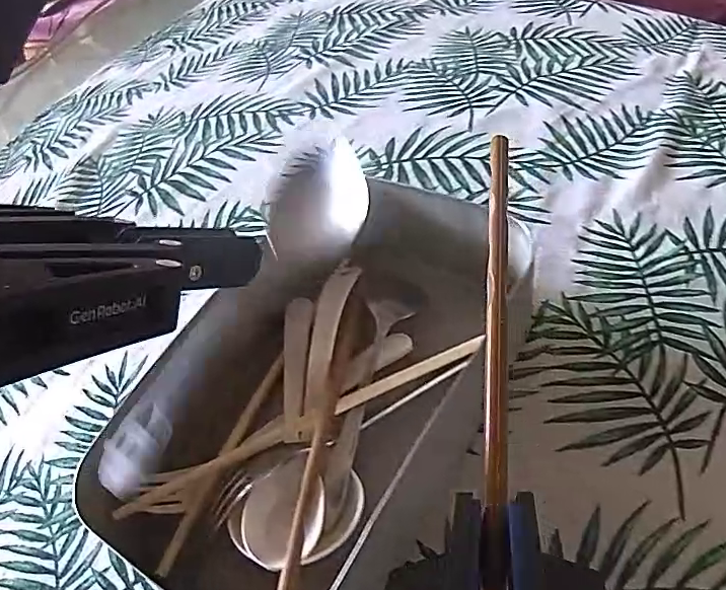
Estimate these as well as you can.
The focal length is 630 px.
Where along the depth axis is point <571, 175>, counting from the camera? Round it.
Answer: approximately 37 cm
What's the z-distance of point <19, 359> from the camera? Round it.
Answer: approximately 12 cm
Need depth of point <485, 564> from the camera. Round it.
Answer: approximately 10 cm
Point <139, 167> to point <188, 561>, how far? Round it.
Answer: approximately 34 cm
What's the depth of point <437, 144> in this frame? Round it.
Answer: approximately 42 cm
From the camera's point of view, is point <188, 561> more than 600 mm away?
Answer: no
